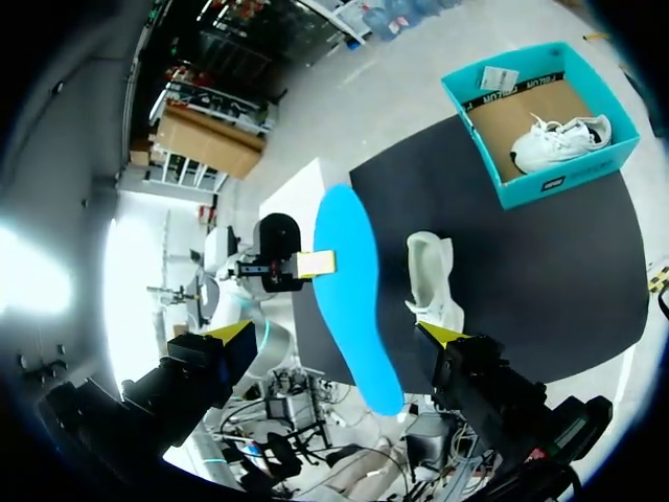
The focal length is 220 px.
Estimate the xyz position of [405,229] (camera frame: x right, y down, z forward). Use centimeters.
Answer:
(18.1, -4.5, 56.5)

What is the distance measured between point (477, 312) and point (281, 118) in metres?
3.415

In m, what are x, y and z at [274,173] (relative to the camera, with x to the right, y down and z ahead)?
(-0.829, -0.986, 2.778)

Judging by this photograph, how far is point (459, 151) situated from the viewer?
1.519 ft

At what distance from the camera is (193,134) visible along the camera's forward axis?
241.4 cm

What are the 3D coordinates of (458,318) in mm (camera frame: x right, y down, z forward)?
(268, 158, 416)

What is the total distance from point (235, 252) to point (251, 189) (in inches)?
78.42

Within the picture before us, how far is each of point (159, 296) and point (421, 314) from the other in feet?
5.257

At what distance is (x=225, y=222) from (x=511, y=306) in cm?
460.8

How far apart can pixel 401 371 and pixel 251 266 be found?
498mm

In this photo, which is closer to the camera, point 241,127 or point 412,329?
point 412,329

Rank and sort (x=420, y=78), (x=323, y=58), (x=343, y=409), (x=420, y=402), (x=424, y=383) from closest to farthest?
(x=424, y=383) → (x=420, y=402) → (x=420, y=78) → (x=343, y=409) → (x=323, y=58)

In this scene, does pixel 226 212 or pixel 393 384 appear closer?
pixel 393 384

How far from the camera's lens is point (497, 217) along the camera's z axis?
396 millimetres

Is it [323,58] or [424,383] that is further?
[323,58]

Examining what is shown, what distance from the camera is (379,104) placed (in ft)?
5.305

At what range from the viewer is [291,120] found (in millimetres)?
2645

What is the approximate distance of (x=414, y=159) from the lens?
0.556 m

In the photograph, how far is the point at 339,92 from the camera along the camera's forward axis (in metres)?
2.013

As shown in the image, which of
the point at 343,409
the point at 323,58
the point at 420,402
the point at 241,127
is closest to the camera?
the point at 420,402

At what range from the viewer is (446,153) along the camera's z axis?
1.599 ft

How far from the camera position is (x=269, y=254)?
0.292m

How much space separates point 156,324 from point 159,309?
11.6 centimetres
